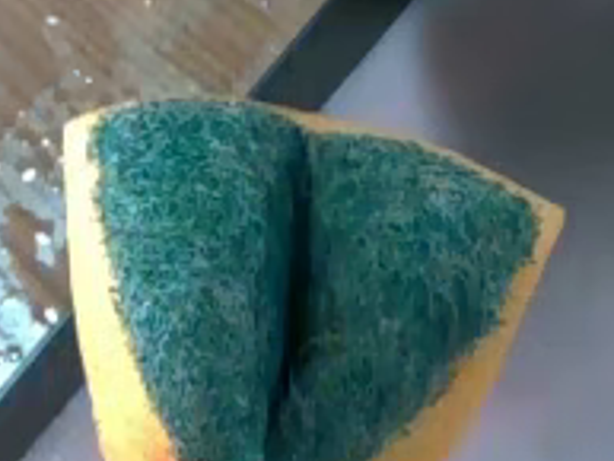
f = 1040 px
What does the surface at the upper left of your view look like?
Brown and wood-like, with wet-looking spots

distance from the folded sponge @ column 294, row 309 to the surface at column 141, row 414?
roughly 1.8 cm

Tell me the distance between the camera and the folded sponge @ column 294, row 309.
10.3 cm.

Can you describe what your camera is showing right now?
A close-up of a yellow sponge with a green scouring side, creased down the middle, in front of a smooth greyish surface, a dark strip and a brown wood-like area with wet-looking spots.

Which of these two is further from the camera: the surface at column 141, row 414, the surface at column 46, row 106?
That would be the surface at column 46, row 106.

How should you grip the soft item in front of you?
Squeeze it gently from its sides, since it is soft and bends easily.

